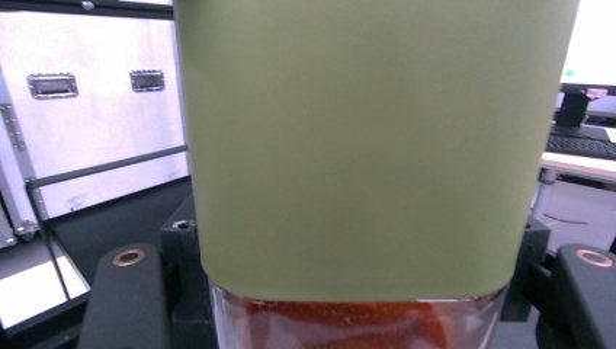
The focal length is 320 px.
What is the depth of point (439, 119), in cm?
5.0
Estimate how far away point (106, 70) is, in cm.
145.0
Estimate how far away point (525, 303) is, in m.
0.079
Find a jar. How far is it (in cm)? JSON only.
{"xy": [363, 146], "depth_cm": 5.2}
